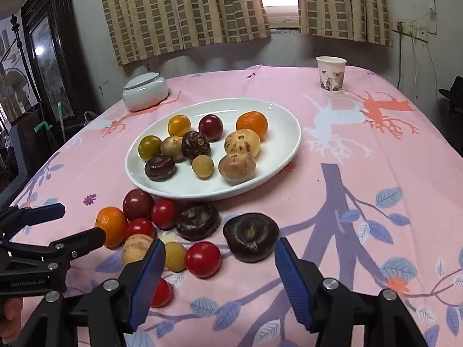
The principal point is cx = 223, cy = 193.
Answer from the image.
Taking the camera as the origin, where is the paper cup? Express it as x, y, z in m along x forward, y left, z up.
0.369, -0.241, 0.262
